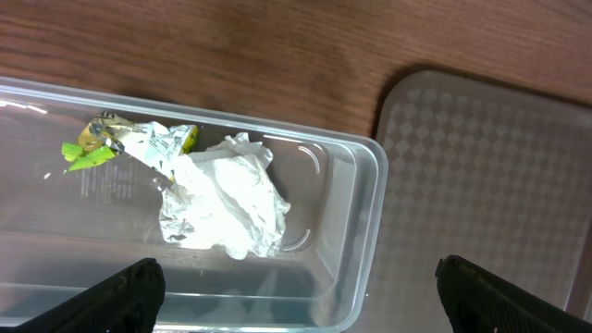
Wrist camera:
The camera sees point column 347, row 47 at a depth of 0.274 m.
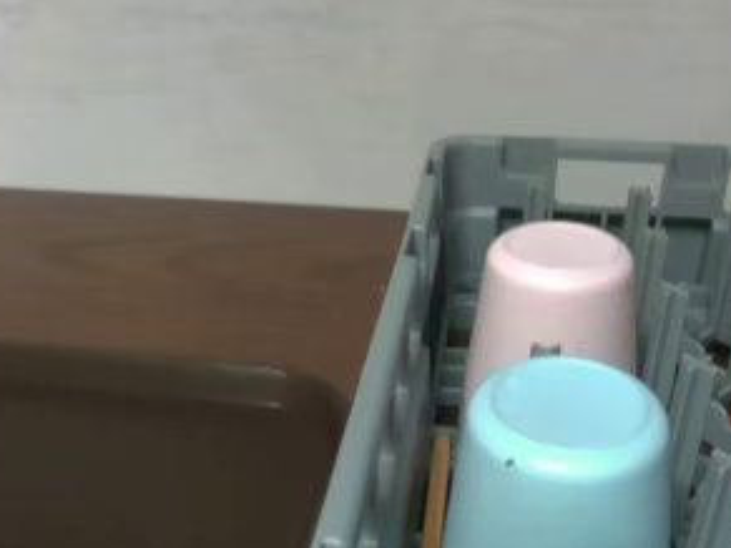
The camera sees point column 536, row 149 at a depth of 0.463 m.
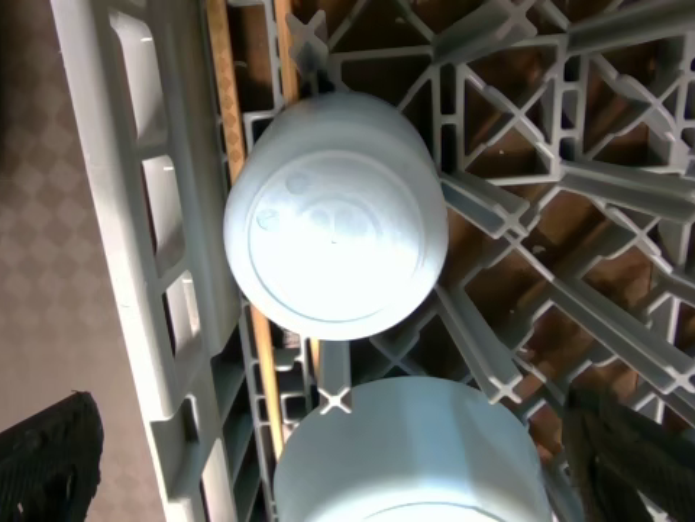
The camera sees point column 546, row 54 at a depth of 0.200 m.
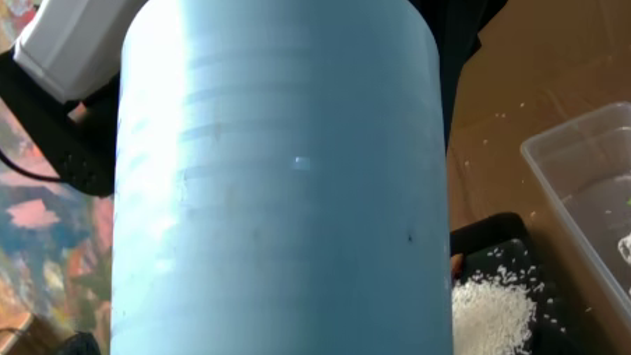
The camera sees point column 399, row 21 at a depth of 0.084 m.
